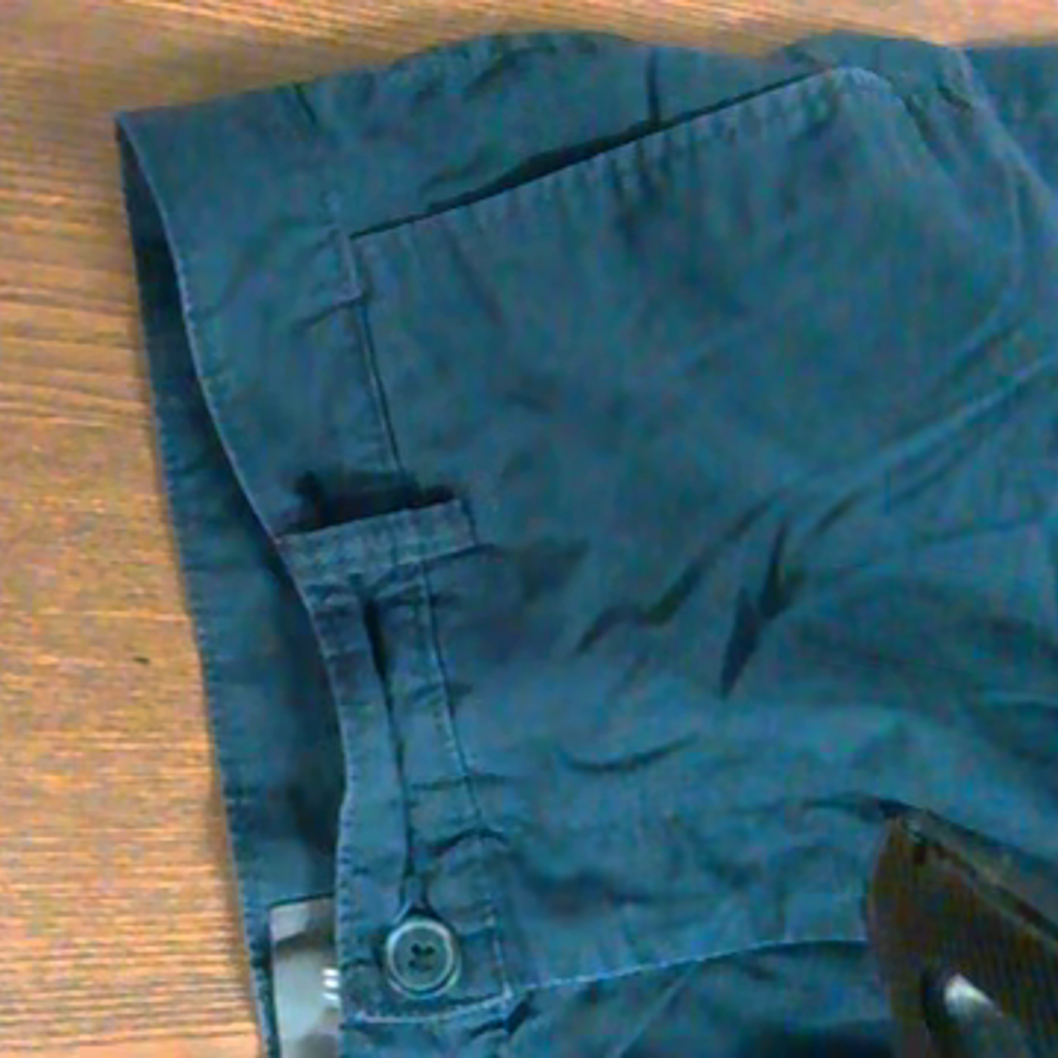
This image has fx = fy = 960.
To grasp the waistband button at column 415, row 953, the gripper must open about 0.7 inches.
